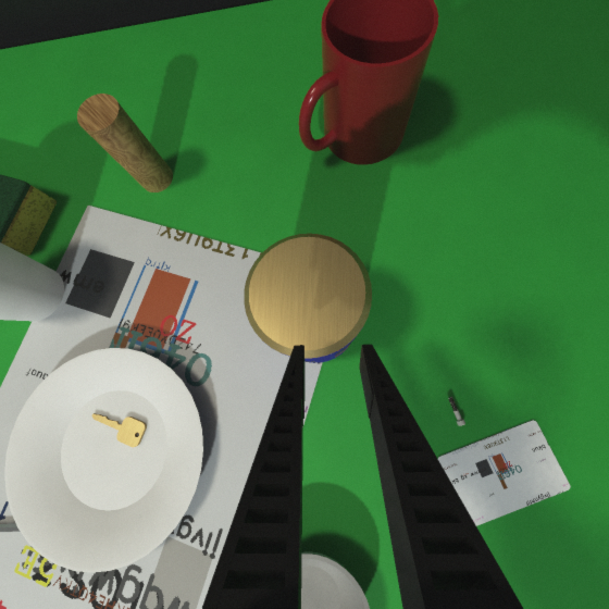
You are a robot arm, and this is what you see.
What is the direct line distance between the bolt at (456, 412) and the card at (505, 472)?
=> 5.7 cm
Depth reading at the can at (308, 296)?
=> 17.4 cm
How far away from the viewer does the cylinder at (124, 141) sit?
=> 25.9 cm
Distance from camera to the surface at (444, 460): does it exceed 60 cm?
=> no
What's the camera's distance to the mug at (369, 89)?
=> 22.9 cm
